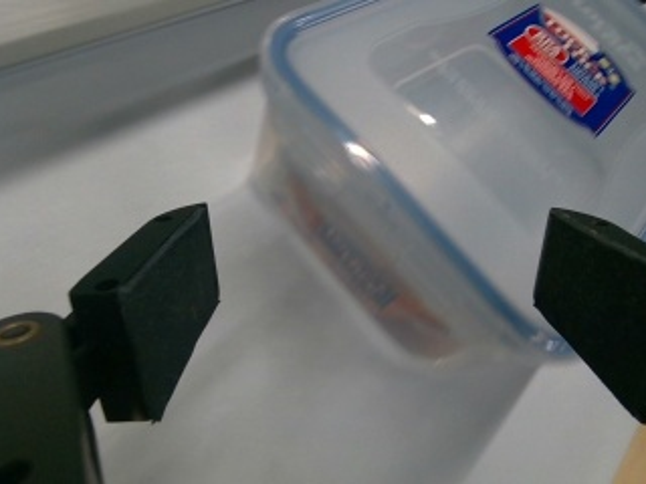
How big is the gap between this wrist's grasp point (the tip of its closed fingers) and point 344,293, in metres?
0.061

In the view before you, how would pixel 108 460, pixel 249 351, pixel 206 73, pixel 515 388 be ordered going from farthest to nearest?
pixel 206 73 > pixel 515 388 > pixel 249 351 > pixel 108 460

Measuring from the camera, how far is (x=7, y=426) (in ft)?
0.183

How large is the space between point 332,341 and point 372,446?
3.8 centimetres

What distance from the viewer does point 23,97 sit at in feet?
0.550

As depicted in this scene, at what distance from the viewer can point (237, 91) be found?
0.197m

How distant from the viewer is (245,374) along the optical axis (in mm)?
147

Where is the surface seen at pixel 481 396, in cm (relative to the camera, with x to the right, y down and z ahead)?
(6.1, 6.0, 16.6)

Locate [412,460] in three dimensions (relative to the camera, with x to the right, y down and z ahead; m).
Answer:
(0.031, 0.075, 0.149)

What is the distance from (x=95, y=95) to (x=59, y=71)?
0.054 ft

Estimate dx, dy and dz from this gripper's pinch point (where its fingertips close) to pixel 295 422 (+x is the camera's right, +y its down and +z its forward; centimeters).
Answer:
(-2.5, 5.7, 3.3)

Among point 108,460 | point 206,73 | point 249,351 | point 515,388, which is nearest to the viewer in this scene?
point 108,460

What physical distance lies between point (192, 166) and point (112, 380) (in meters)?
0.113

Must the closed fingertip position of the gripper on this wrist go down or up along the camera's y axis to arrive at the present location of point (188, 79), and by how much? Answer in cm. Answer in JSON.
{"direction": "up", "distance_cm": 7.2}

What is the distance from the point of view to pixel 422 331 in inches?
6.68

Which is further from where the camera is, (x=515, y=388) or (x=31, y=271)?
(x=515, y=388)

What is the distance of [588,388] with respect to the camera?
0.181 m

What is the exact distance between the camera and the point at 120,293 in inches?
2.84

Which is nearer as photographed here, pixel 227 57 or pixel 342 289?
pixel 342 289

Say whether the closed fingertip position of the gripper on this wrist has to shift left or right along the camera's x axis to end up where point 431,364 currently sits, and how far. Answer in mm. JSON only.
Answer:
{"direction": "right", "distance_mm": 25}

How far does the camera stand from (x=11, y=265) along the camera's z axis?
0.142 m

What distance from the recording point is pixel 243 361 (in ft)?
0.486

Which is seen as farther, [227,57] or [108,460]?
[227,57]

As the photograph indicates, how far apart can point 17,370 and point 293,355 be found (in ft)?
0.319

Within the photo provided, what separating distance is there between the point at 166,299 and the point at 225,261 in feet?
0.249

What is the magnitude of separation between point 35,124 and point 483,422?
0.653 ft

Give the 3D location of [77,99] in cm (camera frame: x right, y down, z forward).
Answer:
(-9.4, -5.5, 17.3)
